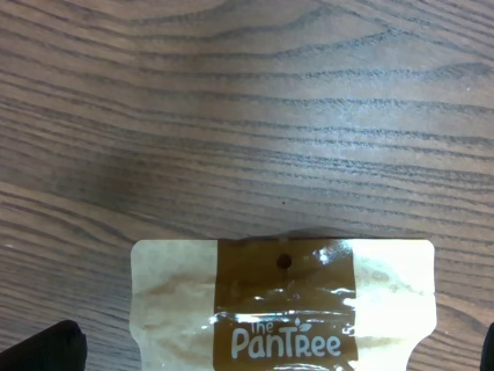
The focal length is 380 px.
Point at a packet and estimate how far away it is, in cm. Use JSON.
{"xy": [315, 328], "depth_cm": 18.9}
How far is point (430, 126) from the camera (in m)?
0.19
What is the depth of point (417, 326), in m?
0.21
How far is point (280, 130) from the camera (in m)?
0.18
